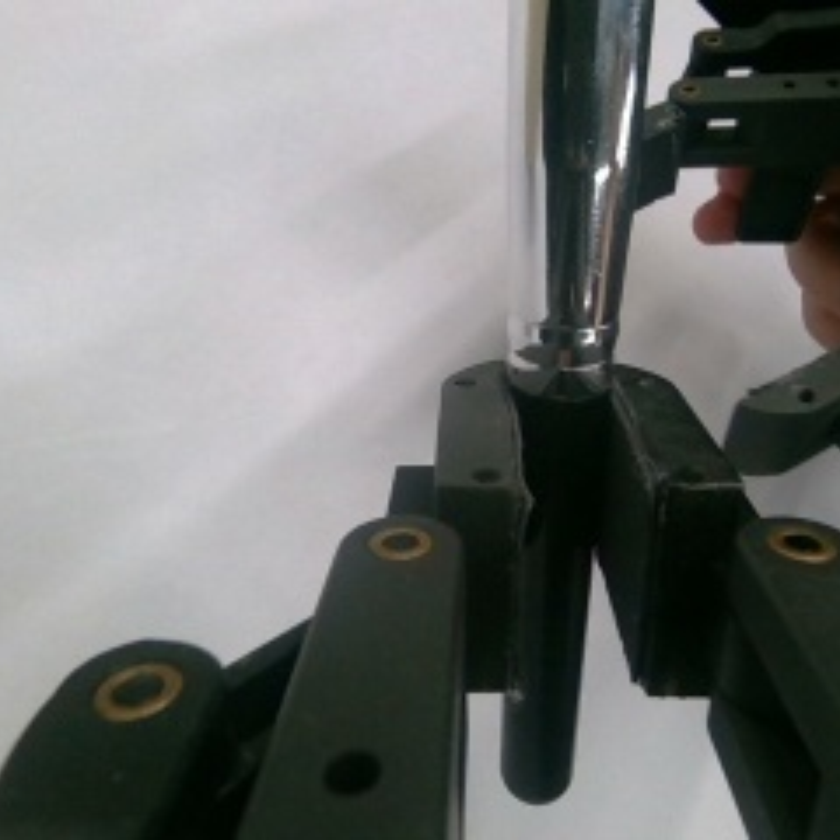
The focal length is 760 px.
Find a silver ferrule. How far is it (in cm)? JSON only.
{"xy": [582, 40], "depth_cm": 7.8}
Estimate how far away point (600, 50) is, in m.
0.079
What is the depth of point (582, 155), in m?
0.084
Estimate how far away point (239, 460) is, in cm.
17.5
